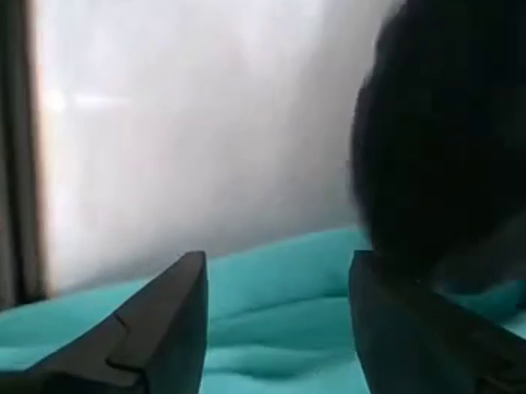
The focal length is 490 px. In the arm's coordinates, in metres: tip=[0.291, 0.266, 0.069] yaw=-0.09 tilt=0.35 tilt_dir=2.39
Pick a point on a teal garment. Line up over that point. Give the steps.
Teal garment: at (292, 319)
Going straight down, the gripper lands at: (311, 220)
Error right in the image ≈ -0.003 m
Error up in the image ≈ -0.030 m
Image right, in the arm's axes = (cos(yaw), sin(yaw)) = (cos(-0.09), sin(-0.09)) = (0.996, -0.090)
Image up, in the arm's axes = (-sin(yaw), cos(yaw)) = (0.090, 0.996)
Move = error right × image right + error up × image up = -0.003 × (0.996, -0.090) + (-0.030) × (0.090, 0.996) = (-0.006, -0.030) m
Target = tip + move = (0.291, 0.266) + (-0.006, -0.030) = (0.285, 0.236) m
Length of the move = √((-0.006)² + (-0.030)²) = 0.031 m
Lined up to begin with (within 0.02 m)? 0.031 ≥ 0.02, so no
